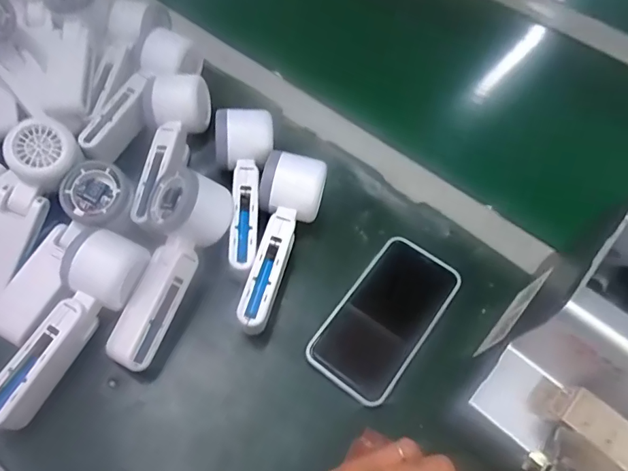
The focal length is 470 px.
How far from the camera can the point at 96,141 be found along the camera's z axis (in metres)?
0.437

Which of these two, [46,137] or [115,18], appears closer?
[46,137]

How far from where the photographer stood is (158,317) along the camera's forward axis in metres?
0.364

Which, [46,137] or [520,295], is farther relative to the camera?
[520,295]

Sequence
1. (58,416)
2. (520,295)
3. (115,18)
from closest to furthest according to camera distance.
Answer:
1. (58,416)
2. (520,295)
3. (115,18)

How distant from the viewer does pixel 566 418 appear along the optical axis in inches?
11.69

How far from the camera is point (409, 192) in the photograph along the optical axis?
1.555ft

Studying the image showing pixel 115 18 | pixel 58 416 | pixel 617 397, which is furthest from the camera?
pixel 115 18

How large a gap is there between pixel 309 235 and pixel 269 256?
0.066 meters

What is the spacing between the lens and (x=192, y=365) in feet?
1.276

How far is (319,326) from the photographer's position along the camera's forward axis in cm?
40.9

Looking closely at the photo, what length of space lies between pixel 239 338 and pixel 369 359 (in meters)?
0.110

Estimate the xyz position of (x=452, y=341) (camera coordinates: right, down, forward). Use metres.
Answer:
(0.117, 0.091, 0.416)

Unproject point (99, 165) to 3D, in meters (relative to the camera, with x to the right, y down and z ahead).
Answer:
(-0.189, -0.061, 0.406)

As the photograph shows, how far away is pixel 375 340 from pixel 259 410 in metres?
0.111

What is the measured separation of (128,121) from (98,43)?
9.3 cm

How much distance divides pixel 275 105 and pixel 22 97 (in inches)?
9.78

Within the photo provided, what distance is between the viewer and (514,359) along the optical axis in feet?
1.087

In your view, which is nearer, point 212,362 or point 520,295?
point 212,362

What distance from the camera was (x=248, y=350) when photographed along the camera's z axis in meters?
0.397

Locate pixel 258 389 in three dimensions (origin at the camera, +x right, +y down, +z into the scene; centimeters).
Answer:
(-4.5, 12.4, 38.1)

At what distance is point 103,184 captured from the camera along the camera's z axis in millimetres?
396

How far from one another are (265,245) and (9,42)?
0.319 meters
